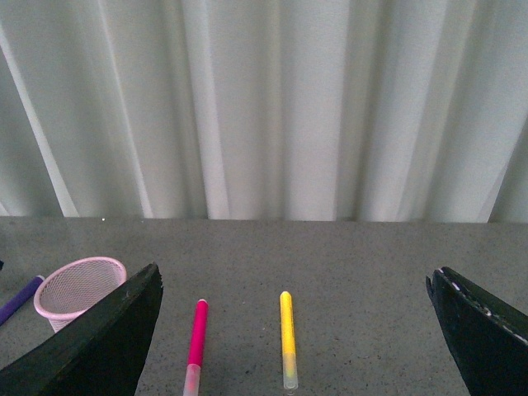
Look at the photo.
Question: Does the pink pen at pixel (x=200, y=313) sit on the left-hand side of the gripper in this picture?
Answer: Yes.

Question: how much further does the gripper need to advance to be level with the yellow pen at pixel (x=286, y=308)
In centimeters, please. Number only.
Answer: 23.1

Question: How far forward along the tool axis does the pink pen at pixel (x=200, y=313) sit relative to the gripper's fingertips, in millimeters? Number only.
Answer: 229

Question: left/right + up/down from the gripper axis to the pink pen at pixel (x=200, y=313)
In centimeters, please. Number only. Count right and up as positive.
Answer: -9.3, -28.0

